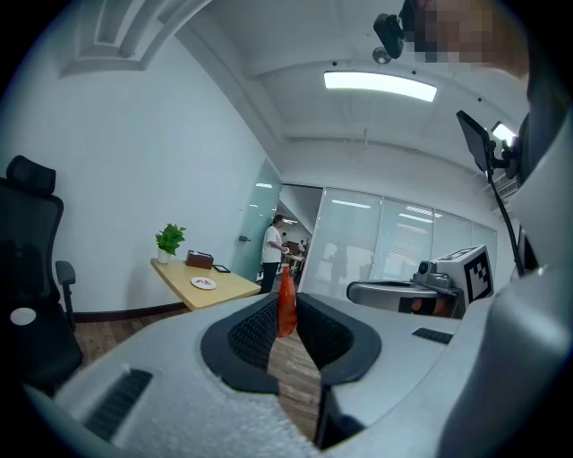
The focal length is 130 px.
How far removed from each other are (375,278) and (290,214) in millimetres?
2814

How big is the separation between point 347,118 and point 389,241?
92.92 inches

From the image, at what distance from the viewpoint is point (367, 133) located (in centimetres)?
198.7

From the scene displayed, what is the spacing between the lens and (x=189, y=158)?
1.038m

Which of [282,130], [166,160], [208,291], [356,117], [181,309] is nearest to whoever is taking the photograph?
[208,291]

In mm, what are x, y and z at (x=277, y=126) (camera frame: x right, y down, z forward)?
(-195, -2085, 2416)

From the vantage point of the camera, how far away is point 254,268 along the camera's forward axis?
2.466 metres

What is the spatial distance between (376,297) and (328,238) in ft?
7.675

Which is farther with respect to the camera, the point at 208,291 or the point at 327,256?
the point at 327,256

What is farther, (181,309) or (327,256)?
(327,256)

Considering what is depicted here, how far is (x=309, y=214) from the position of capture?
165.65 inches

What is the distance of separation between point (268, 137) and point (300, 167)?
93.1 centimetres

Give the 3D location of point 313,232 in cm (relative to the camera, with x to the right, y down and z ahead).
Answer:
(50.5, 9.6, 246.8)

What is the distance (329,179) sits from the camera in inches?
100.76

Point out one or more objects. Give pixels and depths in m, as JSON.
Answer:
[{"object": "shrimp", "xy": [286, 306], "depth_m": 0.098}]

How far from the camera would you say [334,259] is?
225.7 centimetres

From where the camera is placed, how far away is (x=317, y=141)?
2.787 metres

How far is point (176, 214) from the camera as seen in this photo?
1.063m
